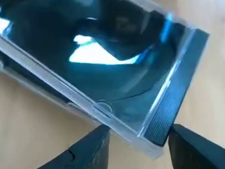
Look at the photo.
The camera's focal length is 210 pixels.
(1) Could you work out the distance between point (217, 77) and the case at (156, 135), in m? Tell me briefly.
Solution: Looks like 0.147 meters.
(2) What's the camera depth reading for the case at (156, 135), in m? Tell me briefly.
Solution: Close to 0.107 meters.
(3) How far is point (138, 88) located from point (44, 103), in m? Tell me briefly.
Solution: 0.068 meters or so.
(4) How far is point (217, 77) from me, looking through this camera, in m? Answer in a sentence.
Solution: The depth is 0.221 meters.
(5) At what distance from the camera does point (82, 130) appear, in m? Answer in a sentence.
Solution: Its depth is about 0.148 meters.
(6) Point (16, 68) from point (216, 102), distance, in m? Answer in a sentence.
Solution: I'd say 0.179 meters.
